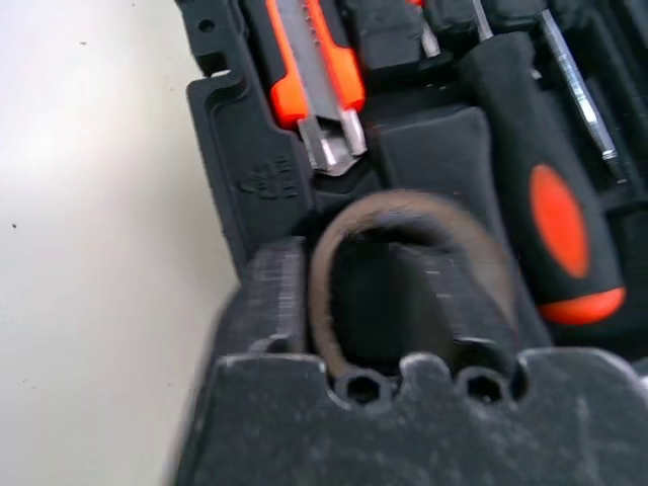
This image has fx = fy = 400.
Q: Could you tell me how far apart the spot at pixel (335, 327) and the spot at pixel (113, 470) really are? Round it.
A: 9 cm
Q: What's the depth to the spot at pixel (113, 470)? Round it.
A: 12 cm
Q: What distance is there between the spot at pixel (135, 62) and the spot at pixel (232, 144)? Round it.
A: 7 cm
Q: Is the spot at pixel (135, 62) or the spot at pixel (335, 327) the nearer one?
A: the spot at pixel (335, 327)
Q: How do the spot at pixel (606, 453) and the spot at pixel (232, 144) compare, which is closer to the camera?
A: the spot at pixel (606, 453)
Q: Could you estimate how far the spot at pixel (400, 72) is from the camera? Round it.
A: 13 cm
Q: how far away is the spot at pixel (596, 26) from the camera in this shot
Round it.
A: 13 cm
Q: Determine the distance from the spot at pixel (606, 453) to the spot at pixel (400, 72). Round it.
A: 12 cm
